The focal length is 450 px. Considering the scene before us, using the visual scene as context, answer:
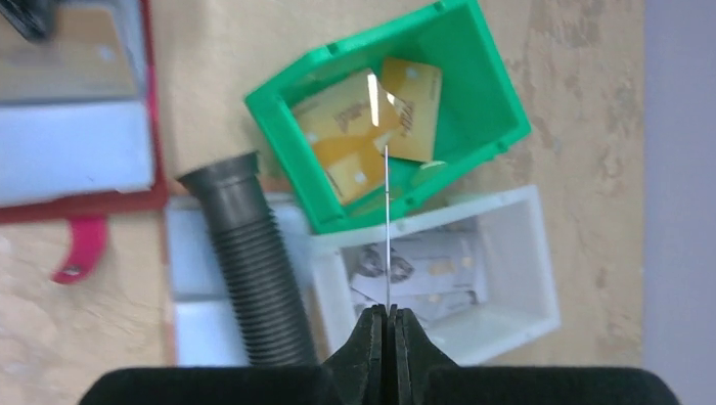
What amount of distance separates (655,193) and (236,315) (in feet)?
1.567

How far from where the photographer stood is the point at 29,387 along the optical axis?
0.300 metres

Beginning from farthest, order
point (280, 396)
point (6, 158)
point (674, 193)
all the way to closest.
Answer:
point (674, 193)
point (6, 158)
point (280, 396)

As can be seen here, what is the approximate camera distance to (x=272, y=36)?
358mm

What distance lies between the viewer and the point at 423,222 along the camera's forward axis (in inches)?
12.19

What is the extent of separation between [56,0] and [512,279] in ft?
1.216

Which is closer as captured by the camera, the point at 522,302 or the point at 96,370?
the point at 96,370

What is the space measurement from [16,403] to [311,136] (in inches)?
10.37

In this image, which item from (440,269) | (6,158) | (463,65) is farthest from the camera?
(440,269)

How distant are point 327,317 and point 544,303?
6.91 inches

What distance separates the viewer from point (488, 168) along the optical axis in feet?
1.392

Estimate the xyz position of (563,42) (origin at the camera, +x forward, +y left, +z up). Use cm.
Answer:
(46.1, -22.1, 17.2)

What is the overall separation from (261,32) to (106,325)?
24.1 cm

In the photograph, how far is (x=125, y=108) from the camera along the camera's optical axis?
309 millimetres

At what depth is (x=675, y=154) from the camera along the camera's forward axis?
471 millimetres

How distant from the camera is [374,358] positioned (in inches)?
3.52

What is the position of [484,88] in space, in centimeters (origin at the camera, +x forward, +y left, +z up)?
(35.4, -10.3, 9.2)

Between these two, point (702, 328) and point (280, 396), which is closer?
point (280, 396)

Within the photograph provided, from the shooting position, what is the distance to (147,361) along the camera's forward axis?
1.057 ft

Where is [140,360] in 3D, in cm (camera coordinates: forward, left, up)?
(32.0, 15.2, -11.1)

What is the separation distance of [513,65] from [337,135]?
0.206m

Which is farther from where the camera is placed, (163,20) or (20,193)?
(163,20)

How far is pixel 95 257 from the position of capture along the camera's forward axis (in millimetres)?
299
